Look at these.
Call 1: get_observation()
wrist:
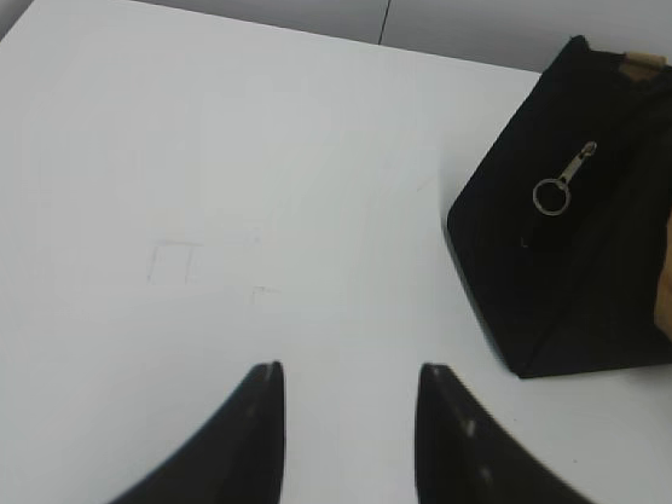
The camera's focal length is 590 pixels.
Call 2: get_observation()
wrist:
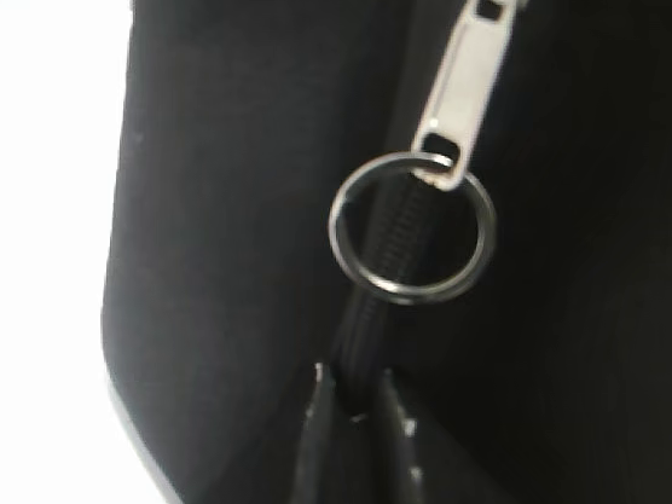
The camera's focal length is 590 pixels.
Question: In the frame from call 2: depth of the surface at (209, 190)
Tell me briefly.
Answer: 141 mm or so.

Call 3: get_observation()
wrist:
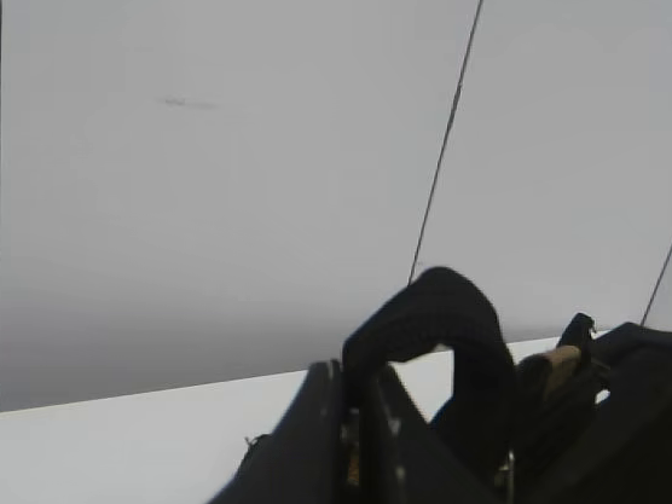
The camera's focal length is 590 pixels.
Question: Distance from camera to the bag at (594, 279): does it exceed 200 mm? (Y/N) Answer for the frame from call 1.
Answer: Y

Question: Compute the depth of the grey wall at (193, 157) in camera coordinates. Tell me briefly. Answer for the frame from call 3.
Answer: Depth: 493 mm.

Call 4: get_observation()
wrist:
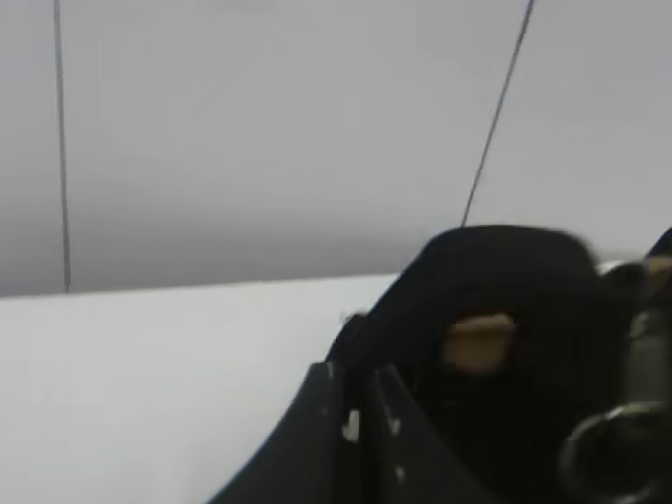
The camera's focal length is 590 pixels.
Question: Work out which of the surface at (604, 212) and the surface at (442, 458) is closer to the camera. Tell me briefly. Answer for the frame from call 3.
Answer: The surface at (442, 458).

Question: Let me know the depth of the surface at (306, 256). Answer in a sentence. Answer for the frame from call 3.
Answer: I'd say 572 mm.

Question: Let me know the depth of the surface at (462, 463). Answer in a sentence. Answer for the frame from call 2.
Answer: Its depth is about 82 mm.

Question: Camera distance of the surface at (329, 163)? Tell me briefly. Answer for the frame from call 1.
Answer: 566 mm.

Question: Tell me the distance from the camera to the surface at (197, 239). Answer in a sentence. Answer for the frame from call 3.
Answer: I'd say 523 mm.

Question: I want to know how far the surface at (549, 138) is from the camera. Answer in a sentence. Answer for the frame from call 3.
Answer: I'd say 623 mm.

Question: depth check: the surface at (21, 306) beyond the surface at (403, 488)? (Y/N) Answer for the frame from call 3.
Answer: Y

